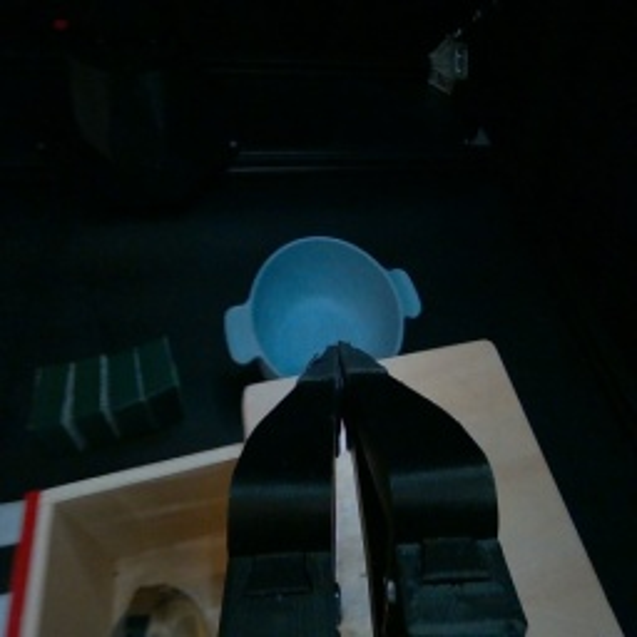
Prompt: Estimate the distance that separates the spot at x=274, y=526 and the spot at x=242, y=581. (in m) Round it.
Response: 0.01 m

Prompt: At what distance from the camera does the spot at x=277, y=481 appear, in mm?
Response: 73 mm

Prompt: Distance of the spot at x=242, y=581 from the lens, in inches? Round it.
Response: 3 in

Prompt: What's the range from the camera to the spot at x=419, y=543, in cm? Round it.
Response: 7 cm

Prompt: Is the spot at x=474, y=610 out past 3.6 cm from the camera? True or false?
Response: True

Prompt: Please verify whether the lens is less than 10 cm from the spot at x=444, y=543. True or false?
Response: True

